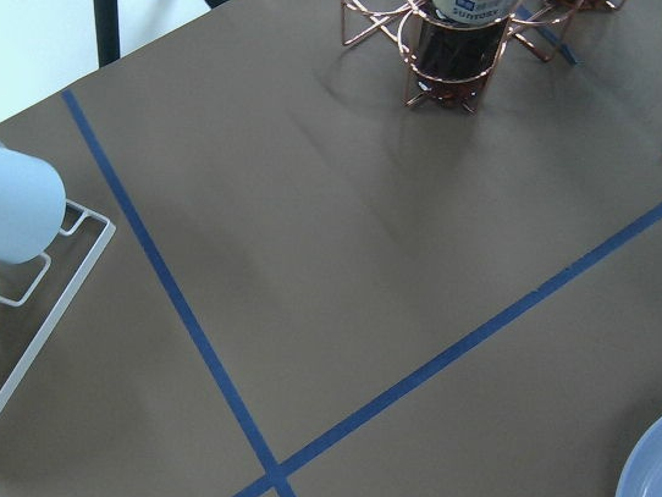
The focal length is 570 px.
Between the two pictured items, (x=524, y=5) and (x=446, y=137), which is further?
(x=524, y=5)

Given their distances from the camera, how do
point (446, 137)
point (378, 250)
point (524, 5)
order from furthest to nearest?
point (524, 5) → point (446, 137) → point (378, 250)

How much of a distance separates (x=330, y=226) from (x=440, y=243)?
8.9 cm

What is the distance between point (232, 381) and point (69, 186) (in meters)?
0.227

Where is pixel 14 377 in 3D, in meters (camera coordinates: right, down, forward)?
(-0.238, 0.097, 0.422)

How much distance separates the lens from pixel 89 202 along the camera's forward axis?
48.2 centimetres

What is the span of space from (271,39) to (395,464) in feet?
1.266

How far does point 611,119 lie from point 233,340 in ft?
1.187

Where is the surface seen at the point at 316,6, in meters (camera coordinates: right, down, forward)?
(-0.013, -0.232, 0.543)

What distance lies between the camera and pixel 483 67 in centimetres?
46.1

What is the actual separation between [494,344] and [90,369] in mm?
304

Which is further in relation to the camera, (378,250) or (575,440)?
(378,250)

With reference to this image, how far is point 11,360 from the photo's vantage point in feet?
1.416

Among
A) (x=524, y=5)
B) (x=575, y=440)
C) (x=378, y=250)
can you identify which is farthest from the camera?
(x=524, y=5)

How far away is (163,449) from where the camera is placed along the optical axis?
40.6 centimetres

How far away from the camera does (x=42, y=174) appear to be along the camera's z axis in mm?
384

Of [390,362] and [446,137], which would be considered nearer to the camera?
[390,362]

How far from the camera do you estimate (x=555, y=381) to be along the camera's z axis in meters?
0.409

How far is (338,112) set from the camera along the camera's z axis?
0.500 m

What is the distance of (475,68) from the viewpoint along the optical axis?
0.458 meters

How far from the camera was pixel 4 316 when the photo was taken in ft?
1.461

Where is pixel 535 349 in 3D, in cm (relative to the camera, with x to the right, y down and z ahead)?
(14.9, 7.4, 41.8)

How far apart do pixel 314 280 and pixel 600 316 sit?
21.5 centimetres
